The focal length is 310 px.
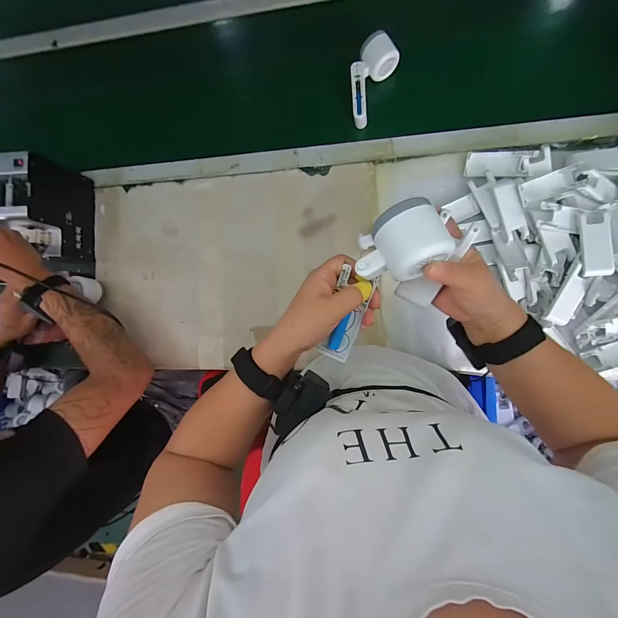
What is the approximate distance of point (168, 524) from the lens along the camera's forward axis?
0.236 metres

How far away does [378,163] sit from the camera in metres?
0.589

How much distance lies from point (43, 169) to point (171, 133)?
0.319m

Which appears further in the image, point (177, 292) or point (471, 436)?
point (177, 292)

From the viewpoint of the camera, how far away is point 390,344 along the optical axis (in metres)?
0.588

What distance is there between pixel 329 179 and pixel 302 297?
37.8 cm

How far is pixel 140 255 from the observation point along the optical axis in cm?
66.7

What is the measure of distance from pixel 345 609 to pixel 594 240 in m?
0.586

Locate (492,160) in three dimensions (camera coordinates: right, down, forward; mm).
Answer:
(314, -255, 531)

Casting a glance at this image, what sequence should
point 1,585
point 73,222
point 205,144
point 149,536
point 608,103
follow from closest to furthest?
point 149,536 → point 1,585 → point 608,103 → point 73,222 → point 205,144

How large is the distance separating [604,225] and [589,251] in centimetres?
4.1

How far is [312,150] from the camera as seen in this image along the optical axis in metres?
0.608

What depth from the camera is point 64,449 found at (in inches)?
19.47

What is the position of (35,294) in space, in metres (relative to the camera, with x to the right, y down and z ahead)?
(-0.477, -0.024, 0.540)

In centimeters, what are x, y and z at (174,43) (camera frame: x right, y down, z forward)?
(-29.9, -58.7, 68.8)

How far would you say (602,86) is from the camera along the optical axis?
528 mm

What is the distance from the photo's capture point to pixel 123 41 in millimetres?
633

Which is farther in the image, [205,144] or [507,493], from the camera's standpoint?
[205,144]

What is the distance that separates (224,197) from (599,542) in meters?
0.670

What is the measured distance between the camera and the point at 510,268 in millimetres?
504

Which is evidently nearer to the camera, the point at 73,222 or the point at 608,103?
the point at 608,103

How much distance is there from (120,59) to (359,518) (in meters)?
0.894

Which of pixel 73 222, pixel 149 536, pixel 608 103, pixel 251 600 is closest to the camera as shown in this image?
pixel 251 600
